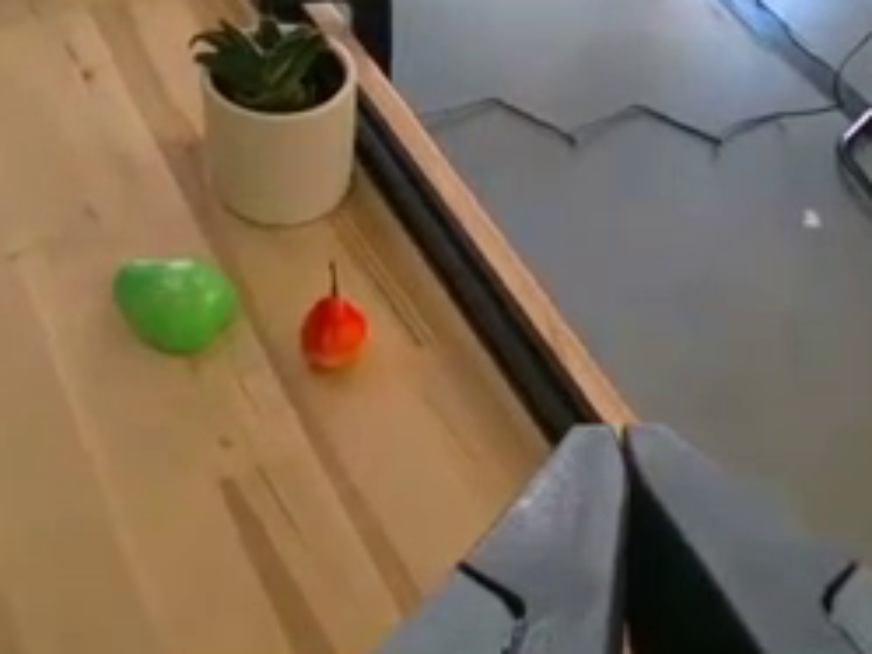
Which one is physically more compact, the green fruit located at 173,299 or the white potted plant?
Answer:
The green fruit.
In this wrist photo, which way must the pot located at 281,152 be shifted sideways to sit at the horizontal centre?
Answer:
Right.
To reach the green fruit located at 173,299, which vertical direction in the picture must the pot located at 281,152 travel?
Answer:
Down.
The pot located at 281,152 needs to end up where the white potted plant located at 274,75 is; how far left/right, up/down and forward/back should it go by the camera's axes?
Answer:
Left by 0 cm, up by 4 cm and back by 0 cm.
